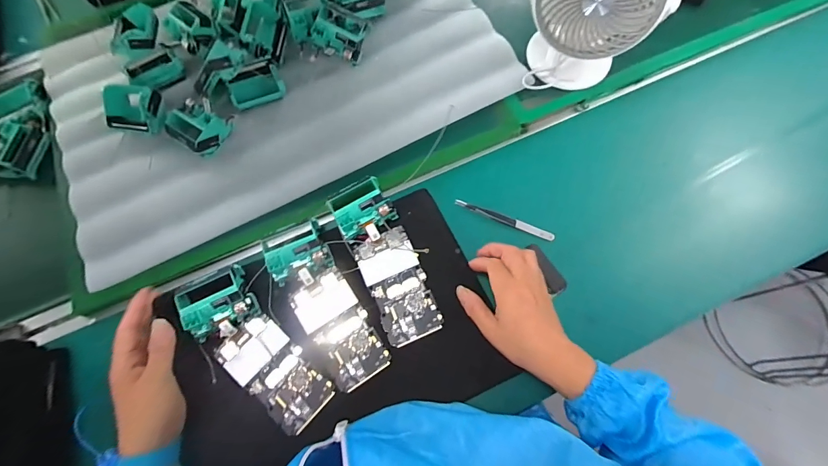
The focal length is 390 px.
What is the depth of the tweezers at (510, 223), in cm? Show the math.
Opposite edges: (454, 200), (555, 238)
True size parallel to the image plane ≈ 13.5 cm
Size in pixels = √((555 - 454)² + (238 - 200)²) = 108 px
Depth = focal length × true size / size in pixels = 390 × 13.5 / 108 = 48.8 cm
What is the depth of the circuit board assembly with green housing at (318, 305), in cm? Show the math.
Opposite edges: (280, 232), (364, 383)
True size parallel to the image plane ≈ 19.3 cm
Size in pixels = √((364 - 280)² + (383 - 232)²) = 173 px
Depth = focal length × true size / size in pixels = 390 × 19.3 / 173 = 43.5 cm
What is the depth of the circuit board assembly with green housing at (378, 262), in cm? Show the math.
Opposite edges: (351, 184), (421, 338)
True size parallel to the image plane ≈ 19.4 cm
Size in pixels = √((421 - 351)² + (338 - 184)²) = 169 px
Depth = focal length × true size / size in pixels = 390 × 19.4 / 169 = 44.8 cm
